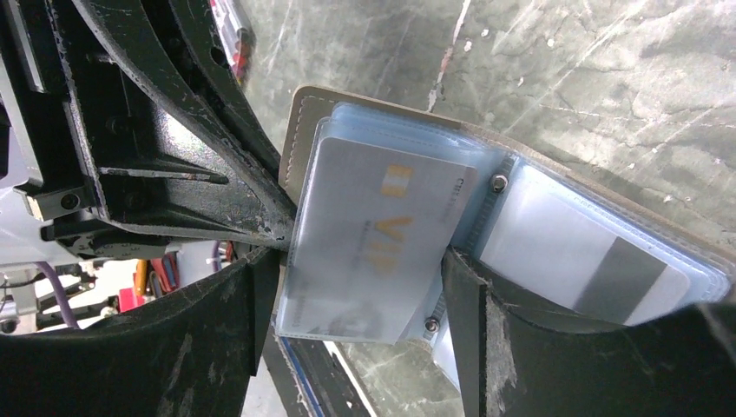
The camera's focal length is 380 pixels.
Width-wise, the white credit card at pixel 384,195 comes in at 5 cm.
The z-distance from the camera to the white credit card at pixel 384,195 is 12 cm.
